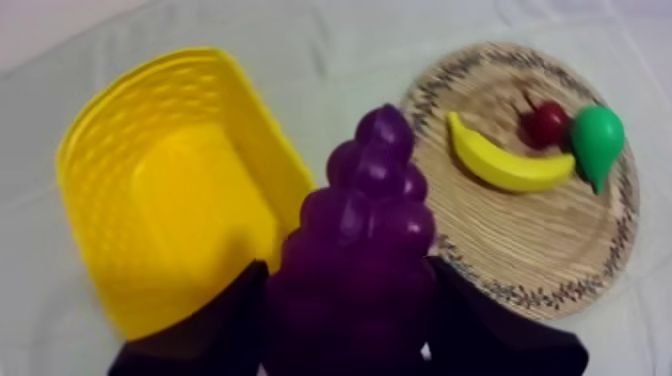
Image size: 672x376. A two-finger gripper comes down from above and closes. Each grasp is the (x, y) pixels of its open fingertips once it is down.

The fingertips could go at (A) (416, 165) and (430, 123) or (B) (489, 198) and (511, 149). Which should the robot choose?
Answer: B

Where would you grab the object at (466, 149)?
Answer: [[501, 198], [511, 152]]

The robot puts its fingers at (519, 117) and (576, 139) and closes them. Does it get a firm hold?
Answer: No

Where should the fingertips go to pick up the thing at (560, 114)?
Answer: [[526, 106], [561, 151]]

